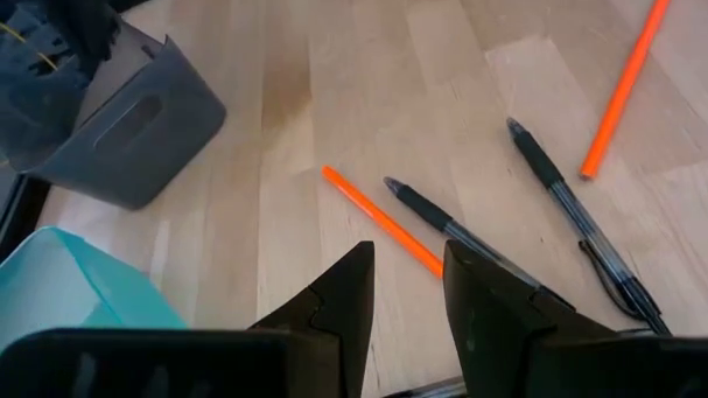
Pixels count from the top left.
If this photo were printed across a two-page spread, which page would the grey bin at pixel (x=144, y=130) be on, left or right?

left

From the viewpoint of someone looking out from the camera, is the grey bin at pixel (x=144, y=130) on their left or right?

left

